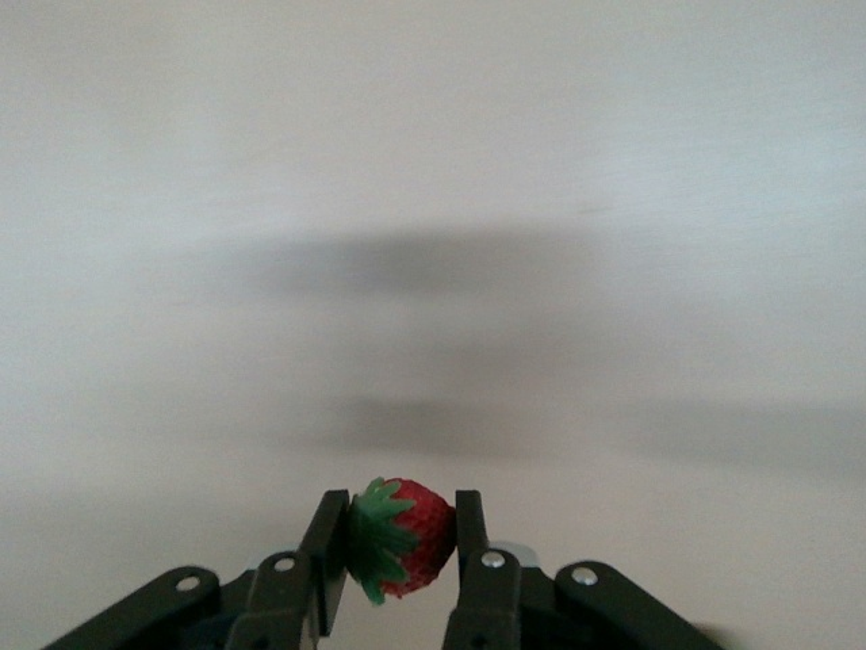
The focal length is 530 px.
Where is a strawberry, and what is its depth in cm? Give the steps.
Pixel: (401, 522)
Edges: (401, 478), (401, 596)
Size in pixels = 596 − 478 = 118 px
True size ≈ 2.9 cm
Depth = focal length × true size / size in pixels = 530 × 2.9 / 118 = 13.0 cm
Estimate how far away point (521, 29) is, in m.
0.229
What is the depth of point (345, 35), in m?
0.251
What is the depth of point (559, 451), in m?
0.260
